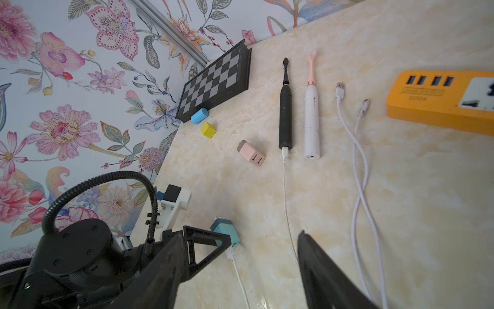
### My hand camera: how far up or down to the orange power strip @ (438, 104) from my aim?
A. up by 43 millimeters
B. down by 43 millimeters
A

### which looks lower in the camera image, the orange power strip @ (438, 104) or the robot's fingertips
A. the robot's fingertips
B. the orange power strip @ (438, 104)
A

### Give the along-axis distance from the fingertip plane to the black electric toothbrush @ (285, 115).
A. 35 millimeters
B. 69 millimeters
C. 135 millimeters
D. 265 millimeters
D

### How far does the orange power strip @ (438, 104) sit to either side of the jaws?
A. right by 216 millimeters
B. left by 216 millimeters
A

